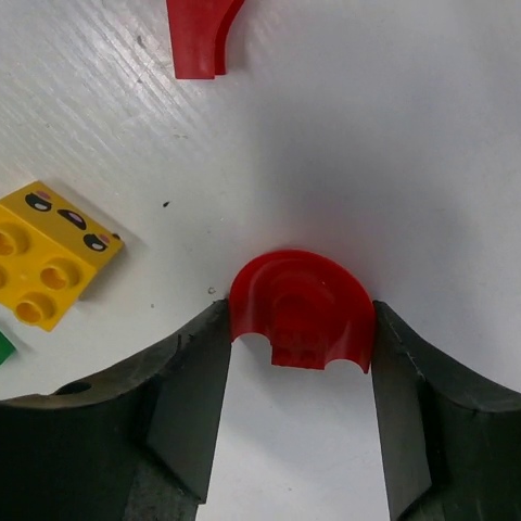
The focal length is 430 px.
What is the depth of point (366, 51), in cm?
11.2
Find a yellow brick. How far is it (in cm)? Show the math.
Pixel: (38, 250)
Edges: (2, 304), (72, 206)
Size in the image = √((72 - 2)² + (304 - 206)²) = 120 px
True size ≈ 3.6 cm
Distance from the camera = focal length · true size / size in the image = 430 · 3.6 / 120 = 12.9 cm
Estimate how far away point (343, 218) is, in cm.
13.4
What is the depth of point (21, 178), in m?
0.129
